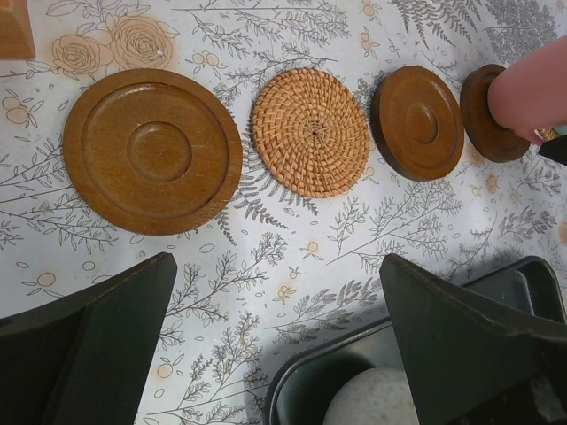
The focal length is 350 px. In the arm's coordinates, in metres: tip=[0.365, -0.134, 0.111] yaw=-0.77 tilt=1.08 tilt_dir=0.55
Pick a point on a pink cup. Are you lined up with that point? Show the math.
Pink cup: at (532, 84)
Where the gripper would land if it went straight down: (217, 263)
Error right in the image ≈ 0.270 m
Error up in the image ≈ 0.164 m
Image right, in the arm's axes = (cos(yaw), sin(yaw)) = (cos(-0.77), sin(-0.77)) = (0.718, -0.696)
Image up, in the arm's axes = (-sin(yaw), cos(yaw)) = (0.696, 0.718)
Move = error right × image right + error up × image up = 0.270 × (0.718, -0.696) + 0.164 × (0.696, 0.718) = (0.308, -0.070) m
Goal = tip + move = (0.365, -0.134) + (0.308, -0.070) = (0.673, -0.204) m
Length of the move = √(0.308² + (-0.070)²) = 0.316 m
Lined up (within 0.02 m)? 0.316 ≥ 0.02, so no
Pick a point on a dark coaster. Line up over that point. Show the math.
Dark coaster: at (478, 119)
Where the gripper would land if it went straight down: (217, 263)
Error right in the image ≈ 0.268 m
Error up in the image ≈ 0.150 m
Image right, in the arm's axes = (cos(yaw), sin(yaw)) = (cos(-0.77), sin(-0.77)) = (0.718, -0.696)
Image up, in the arm's axes = (-sin(yaw), cos(yaw)) = (0.696, 0.718)
Move = error right × image right + error up × image up = 0.268 × (0.718, -0.696) + 0.150 × (0.696, 0.718) = (0.297, -0.079) m
Goal = tip + move = (0.365, -0.134) + (0.297, -0.079) = (0.662, -0.213) m
Length of the move = √(0.297² + (-0.079)²) = 0.307 m
Lined up before moving (within 0.02 m)? 0.307 ≥ 0.02, so no
